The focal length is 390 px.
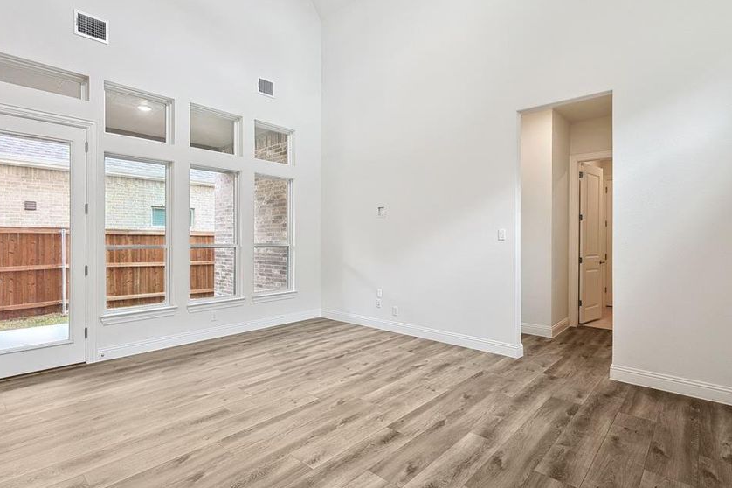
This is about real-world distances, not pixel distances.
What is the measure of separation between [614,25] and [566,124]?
86.7 inches

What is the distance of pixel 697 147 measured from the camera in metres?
3.19

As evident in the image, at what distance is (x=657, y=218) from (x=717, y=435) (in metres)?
1.69

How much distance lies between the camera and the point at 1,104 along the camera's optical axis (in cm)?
340

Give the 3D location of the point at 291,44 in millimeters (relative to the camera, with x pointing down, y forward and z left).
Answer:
(-3011, 5859, 1133)

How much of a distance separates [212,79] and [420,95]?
2663 mm

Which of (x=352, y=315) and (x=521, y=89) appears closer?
(x=521, y=89)

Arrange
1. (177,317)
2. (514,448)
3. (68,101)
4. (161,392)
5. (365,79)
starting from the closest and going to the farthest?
1. (514,448)
2. (161,392)
3. (68,101)
4. (177,317)
5. (365,79)

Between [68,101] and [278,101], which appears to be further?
[278,101]

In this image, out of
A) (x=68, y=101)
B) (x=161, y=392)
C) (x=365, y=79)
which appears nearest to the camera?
(x=161, y=392)

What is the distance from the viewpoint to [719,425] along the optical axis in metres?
2.70

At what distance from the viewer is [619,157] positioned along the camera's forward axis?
353 cm

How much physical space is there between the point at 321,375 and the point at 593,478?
2.23m

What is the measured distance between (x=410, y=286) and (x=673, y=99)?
3.23 metres

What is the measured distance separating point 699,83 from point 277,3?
5.17m

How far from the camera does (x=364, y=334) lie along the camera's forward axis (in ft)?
17.0

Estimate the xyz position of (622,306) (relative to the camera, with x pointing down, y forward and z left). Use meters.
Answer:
(0.56, 3.55, -2.31)

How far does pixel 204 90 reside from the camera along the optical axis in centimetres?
484

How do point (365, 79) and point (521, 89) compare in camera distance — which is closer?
point (521, 89)

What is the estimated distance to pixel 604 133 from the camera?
554 cm

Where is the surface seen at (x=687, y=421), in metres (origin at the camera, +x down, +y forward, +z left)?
(1.24, 2.74, -2.23)

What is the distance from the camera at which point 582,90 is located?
12.5 ft

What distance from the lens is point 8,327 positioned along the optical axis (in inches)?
137
